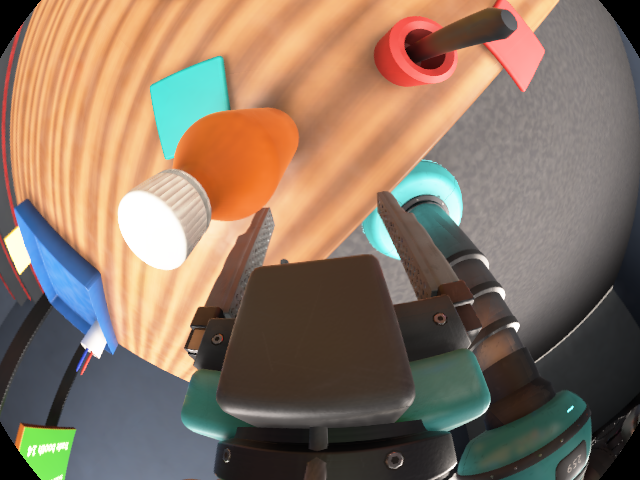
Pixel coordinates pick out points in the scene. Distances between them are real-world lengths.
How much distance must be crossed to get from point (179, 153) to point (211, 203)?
0.03m

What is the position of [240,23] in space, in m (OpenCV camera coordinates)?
(-0.073, -0.198, 0.124)

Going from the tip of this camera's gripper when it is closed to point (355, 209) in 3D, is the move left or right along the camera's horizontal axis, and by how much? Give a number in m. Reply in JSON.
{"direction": "right", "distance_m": 0.035}

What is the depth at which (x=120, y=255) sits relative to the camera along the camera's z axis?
0.28m

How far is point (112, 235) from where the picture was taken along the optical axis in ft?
0.83

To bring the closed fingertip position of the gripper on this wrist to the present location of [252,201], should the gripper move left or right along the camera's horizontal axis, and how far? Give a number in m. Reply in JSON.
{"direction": "left", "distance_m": 0.035}

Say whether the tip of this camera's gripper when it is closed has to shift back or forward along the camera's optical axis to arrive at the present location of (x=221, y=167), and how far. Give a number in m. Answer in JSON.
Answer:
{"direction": "back", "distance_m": 0.091}

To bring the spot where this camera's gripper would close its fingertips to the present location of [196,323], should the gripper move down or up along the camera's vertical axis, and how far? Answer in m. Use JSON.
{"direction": "down", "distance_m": 0.057}

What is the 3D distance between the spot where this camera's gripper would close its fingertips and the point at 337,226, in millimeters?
82

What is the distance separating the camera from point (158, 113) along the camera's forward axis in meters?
0.16

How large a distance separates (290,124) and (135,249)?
144mm

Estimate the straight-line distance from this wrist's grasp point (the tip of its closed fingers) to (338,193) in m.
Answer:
0.06

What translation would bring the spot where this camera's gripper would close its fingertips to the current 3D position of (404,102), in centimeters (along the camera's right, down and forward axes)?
(7.6, -10.5, 0.3)

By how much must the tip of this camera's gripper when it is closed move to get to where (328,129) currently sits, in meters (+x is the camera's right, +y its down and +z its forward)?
(0.005, -0.078, 0.021)

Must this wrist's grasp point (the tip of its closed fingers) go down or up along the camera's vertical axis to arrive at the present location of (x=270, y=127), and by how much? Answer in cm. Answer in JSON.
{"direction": "up", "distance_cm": 3.5}

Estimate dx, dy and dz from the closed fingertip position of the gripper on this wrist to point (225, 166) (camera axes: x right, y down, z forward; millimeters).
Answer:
(-40, -5, -90)

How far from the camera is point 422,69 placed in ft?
0.37

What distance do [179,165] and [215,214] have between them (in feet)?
0.08

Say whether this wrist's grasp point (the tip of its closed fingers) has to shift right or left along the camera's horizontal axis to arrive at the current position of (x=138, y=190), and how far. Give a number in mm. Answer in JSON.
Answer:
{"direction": "left", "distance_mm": 51}

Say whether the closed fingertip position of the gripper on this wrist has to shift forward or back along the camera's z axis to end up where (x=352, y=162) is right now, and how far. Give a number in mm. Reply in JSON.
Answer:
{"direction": "forward", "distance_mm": 39}
